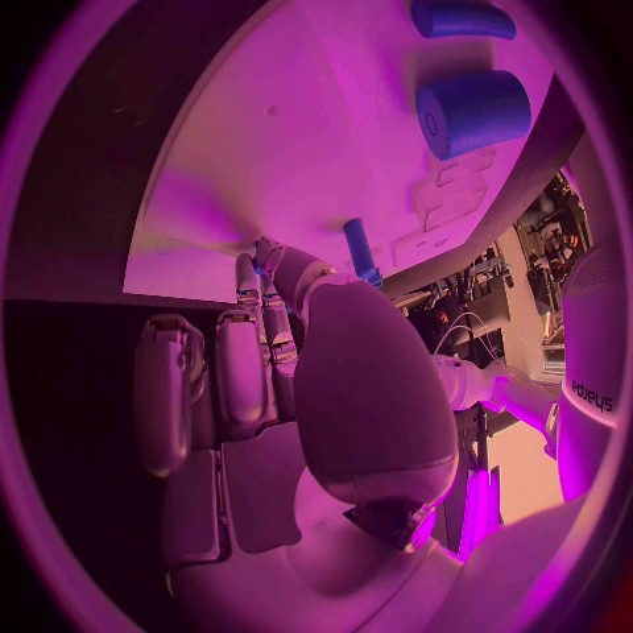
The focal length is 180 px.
Figure out the depth difference between the spot at (401, 240) and the closer spot at (418, 197)
In centimeters, please. Round it. Say it as you would aloud. eight centimetres
Estimate the real-world distance between the spot at (227, 169) and the spot at (401, 240). In centimeters, please. Round it. Say it as you would aloud. twenty centimetres
Please report the distance between the lens and the spot at (195, 296). In centimeters, please. Round it. Say it as you would aloud. nineteen centimetres
which one closer to camera, the spot at (356, 193) or the spot at (325, 118)? the spot at (325, 118)
For this image, determine the depth of the spot at (426, 195). In centimeters, please. Round it. Say it as you would aloud. twelve centimetres
